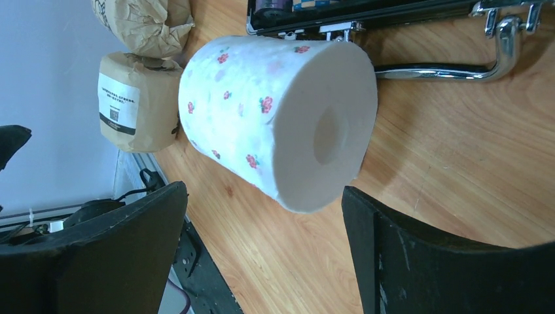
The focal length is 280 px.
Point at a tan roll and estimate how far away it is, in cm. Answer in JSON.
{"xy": [151, 24], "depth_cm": 35.6}
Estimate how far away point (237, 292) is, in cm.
36.6
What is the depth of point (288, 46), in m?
0.17
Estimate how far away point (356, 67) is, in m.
0.17
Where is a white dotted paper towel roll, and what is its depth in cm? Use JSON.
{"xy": [278, 96], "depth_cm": 14.5}
